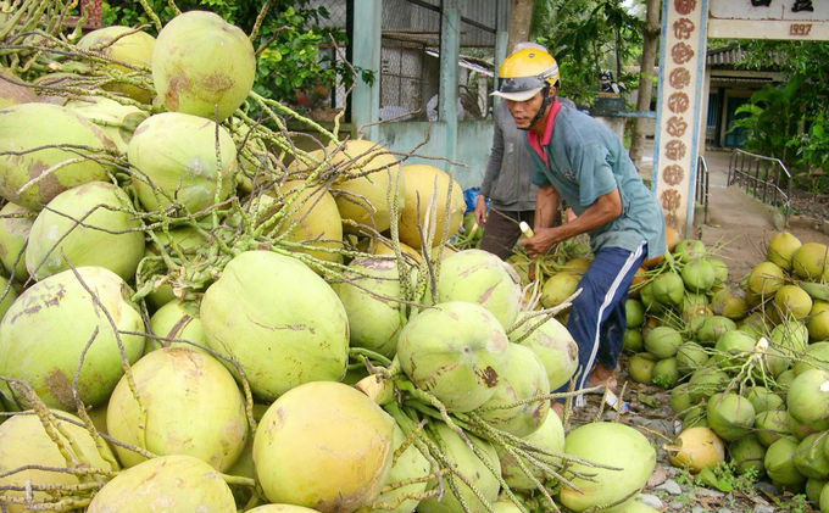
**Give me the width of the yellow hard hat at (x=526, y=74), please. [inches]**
I'd say 7.0 inches.

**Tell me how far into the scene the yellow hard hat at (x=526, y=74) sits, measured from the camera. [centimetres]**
444.9 centimetres, roughly.

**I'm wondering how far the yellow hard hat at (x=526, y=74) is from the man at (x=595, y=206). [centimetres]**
My estimate is 58.3 centimetres.

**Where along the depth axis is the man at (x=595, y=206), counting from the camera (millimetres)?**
I'd estimate 4446 millimetres.

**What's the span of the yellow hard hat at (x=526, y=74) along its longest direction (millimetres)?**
It measures roughly 277 millimetres.

